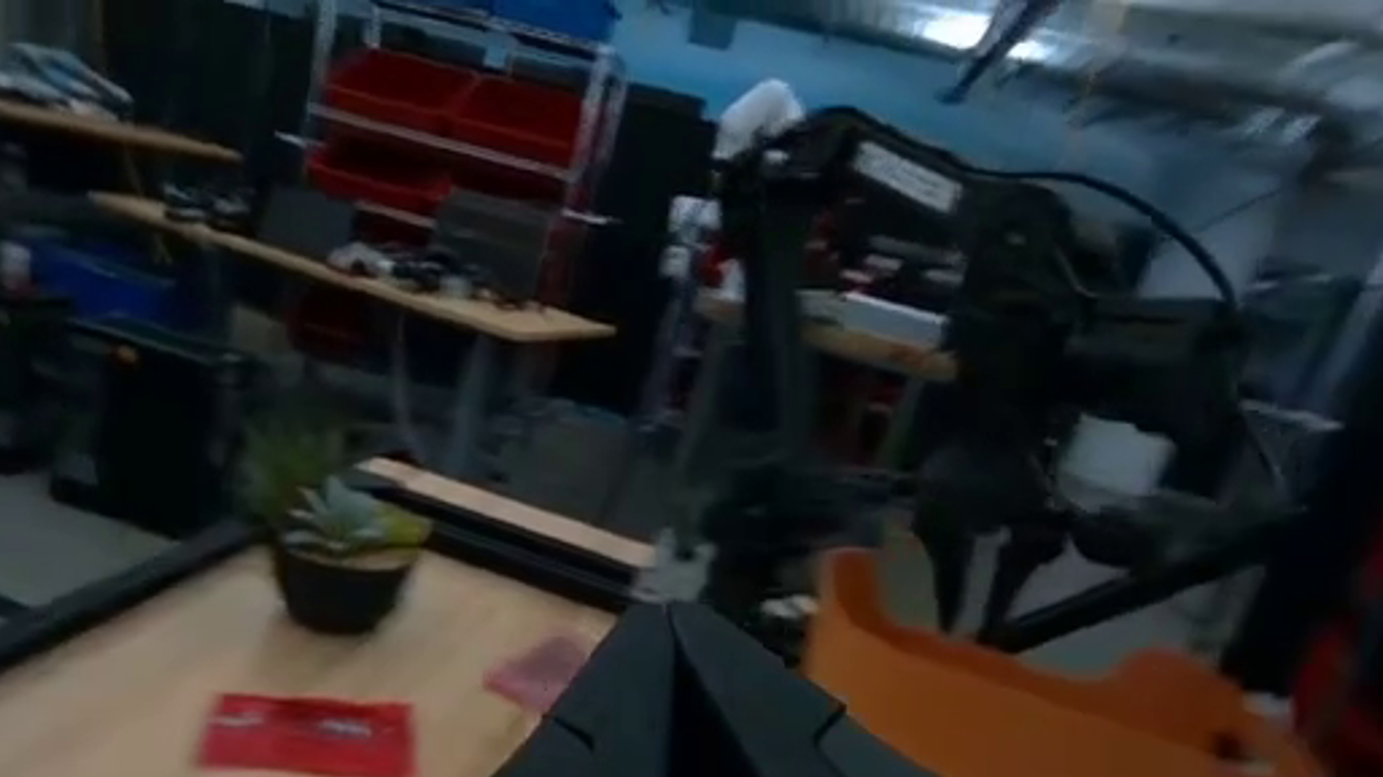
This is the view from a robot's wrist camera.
the orange bin near [1136, 745] camera depth (centimeters) = 46.3
approx. length of the red packet near [314, 737] (centimeters) = 11.0
distance from camera to the plant near [349, 524] (centimeters) = 54.8
Euclidean the red packet near [314, 737]–the orange bin near [1136, 745] (centimeters) = 44.3
